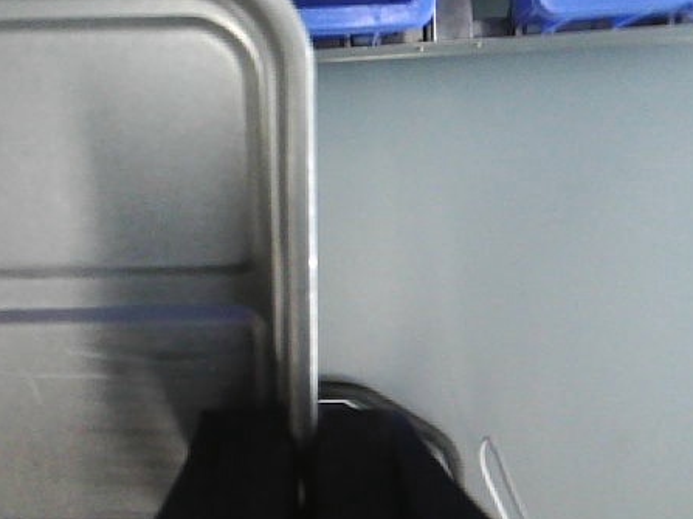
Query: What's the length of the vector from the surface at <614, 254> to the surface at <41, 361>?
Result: About 35.4 inches.
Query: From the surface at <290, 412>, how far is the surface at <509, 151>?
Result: About 33.8 inches.
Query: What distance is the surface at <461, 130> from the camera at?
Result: About 36.7 inches.
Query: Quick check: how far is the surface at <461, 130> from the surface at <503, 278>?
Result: About 7.3 inches.
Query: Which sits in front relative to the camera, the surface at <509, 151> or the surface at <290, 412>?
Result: The surface at <290, 412>.
